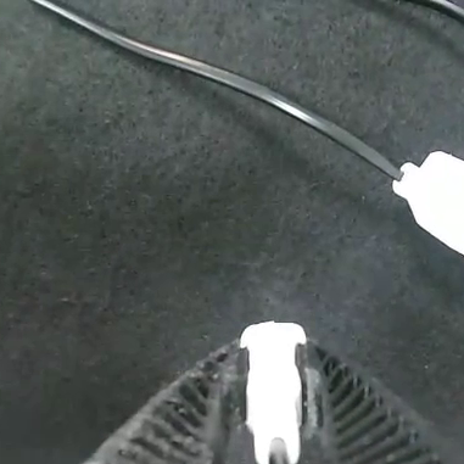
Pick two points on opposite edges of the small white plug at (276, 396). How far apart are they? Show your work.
Actual size ≈ 1.3 cm
Edge pixels: (245, 396), (302, 396)
Size in pixels = 302 − 245 = 57 px
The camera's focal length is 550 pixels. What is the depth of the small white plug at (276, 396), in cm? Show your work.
Depth = focal length × actual size / size in pixels = 550 × 1.3 / 57 = 12.5 cm
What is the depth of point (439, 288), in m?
0.195
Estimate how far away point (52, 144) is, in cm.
18.3
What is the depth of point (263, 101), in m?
0.186
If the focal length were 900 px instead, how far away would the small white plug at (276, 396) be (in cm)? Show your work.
Depth = focal length × actual size / size in pixels = 900 × 1.3 / 57 = 20.5 cm
